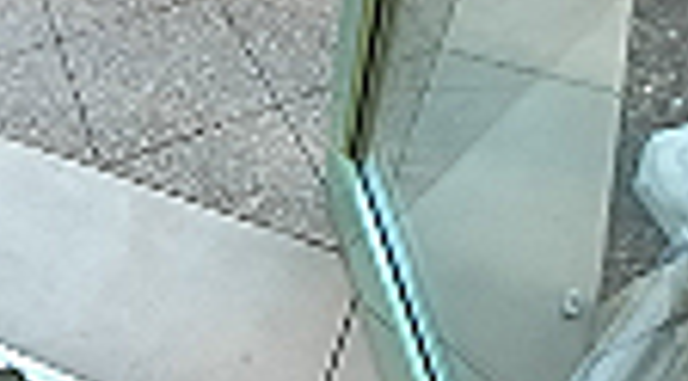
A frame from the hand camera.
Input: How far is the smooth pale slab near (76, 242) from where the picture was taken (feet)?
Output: 4.2
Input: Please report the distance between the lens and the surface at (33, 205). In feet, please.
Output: 4.3
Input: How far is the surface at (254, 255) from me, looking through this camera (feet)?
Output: 4.3
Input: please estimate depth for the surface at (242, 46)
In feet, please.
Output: 5.1
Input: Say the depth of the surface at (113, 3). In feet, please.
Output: 5.3
